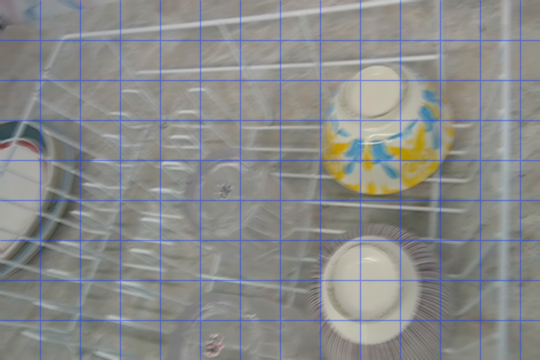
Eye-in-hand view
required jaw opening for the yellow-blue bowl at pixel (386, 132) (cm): 11
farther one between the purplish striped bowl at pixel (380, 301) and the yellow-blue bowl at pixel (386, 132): yellow-blue bowl
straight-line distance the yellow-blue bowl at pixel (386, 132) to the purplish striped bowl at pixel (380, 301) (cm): 13
